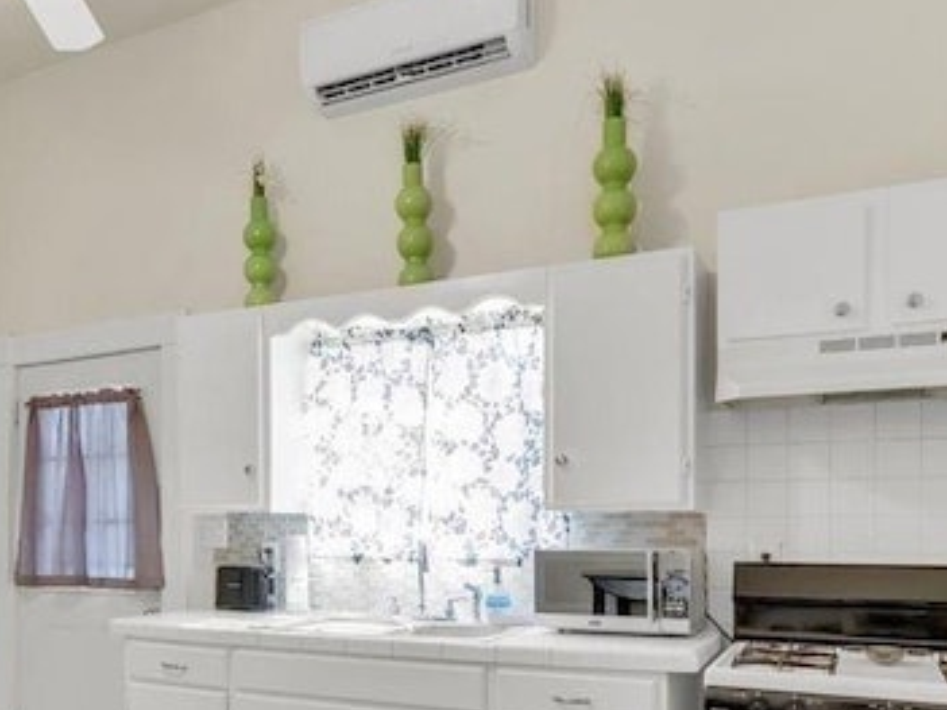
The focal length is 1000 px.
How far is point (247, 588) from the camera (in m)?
3.96
